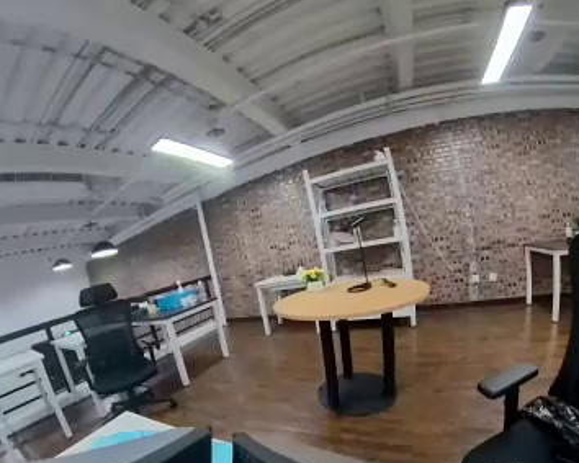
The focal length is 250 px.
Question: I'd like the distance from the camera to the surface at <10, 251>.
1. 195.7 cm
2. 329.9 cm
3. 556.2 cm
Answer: 2. 329.9 cm

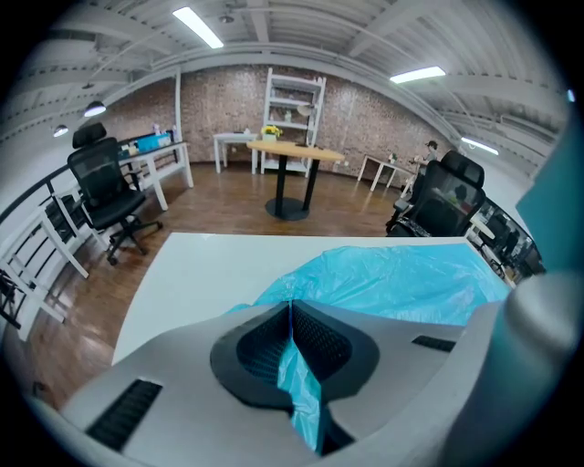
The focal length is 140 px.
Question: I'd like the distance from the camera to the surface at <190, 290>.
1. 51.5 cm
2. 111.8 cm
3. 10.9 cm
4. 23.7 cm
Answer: 3. 10.9 cm

